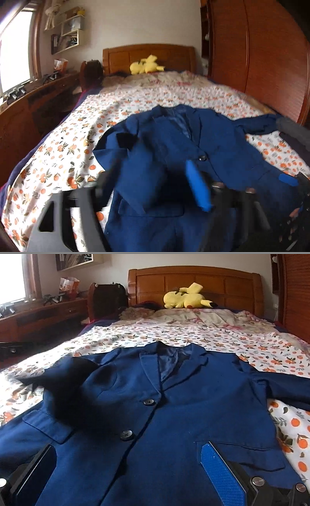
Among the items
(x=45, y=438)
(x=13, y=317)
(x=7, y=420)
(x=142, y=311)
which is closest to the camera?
(x=45, y=438)

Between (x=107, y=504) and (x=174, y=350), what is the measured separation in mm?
558

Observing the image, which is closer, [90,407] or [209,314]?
[90,407]

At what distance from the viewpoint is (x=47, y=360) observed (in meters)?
0.630

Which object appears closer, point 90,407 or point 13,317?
point 90,407

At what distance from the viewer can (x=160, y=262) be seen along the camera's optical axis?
173.6cm

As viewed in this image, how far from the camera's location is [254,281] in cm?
150.2

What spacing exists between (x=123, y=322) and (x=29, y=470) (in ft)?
4.589

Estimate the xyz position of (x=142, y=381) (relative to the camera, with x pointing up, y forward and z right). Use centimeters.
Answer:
(-0.4, 42.1, -2.8)

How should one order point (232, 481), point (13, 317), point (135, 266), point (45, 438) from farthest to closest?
point (135, 266) > point (13, 317) > point (45, 438) > point (232, 481)

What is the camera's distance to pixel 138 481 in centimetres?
17.1

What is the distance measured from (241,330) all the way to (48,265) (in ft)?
7.322

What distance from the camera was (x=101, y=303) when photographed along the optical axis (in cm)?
137.4

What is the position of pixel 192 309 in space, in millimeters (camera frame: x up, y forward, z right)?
(650, 1535, 360)

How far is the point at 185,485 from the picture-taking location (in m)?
0.161

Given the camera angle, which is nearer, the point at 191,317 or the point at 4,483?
the point at 4,483

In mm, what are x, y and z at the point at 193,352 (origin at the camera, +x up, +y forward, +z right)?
(90, 580, 127)

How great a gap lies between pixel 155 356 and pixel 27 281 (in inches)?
78.40

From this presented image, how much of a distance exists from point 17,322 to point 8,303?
478mm

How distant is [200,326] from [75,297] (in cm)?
165.1

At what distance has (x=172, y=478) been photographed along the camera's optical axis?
17.1 centimetres

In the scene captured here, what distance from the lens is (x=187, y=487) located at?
0.520 feet

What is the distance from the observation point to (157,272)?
1743 millimetres
